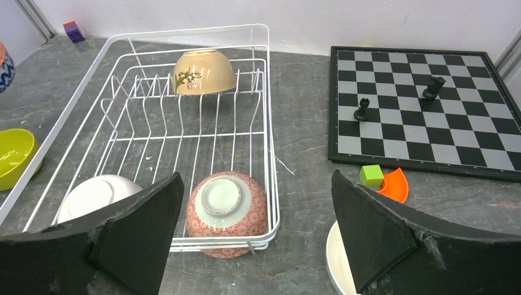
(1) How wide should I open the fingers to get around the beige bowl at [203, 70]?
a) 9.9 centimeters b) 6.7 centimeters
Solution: a
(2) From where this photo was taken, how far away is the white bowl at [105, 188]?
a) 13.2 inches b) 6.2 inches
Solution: a
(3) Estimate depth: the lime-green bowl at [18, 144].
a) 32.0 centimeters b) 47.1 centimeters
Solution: b
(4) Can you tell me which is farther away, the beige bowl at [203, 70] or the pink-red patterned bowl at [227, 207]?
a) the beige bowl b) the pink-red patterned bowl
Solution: a
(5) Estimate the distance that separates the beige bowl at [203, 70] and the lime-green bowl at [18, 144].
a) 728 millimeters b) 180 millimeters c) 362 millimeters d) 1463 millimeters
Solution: c
